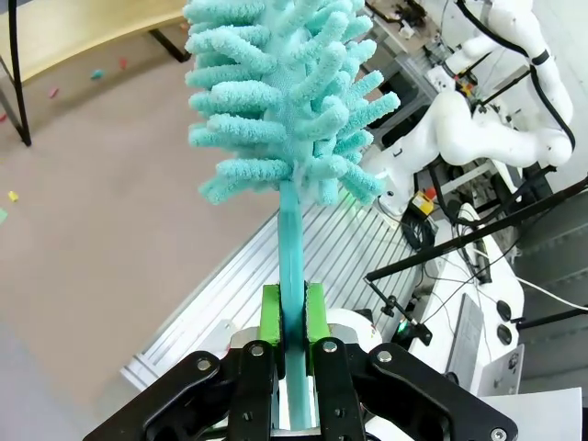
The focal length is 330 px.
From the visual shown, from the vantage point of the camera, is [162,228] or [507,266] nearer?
[162,228]

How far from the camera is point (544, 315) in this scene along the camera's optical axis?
2.30m

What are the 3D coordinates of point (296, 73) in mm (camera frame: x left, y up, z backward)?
(-1, 55, -112)

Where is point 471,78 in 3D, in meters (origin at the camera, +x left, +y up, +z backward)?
(-1.378, 1.145, -2.174)

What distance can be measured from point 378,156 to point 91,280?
0.88 meters

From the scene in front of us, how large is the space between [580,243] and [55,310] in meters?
3.73

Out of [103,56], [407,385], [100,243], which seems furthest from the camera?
[103,56]

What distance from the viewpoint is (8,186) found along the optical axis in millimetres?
408

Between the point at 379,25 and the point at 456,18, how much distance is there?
1.54 meters

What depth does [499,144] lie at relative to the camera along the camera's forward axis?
792 millimetres

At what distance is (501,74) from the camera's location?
1.96 metres

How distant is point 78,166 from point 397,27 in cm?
188.7

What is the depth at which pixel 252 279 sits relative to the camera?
0.76m

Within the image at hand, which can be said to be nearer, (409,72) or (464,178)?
(409,72)

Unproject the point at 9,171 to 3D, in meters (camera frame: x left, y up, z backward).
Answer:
(0.486, 0.092, -0.414)

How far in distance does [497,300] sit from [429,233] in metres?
0.40

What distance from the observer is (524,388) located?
6.440 feet

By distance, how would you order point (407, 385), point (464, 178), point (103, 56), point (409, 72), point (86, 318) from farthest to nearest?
point (464, 178), point (409, 72), point (103, 56), point (86, 318), point (407, 385)

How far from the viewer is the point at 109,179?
1.695 ft

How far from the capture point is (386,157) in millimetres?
1001

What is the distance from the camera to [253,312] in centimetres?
72.7

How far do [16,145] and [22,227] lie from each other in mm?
157
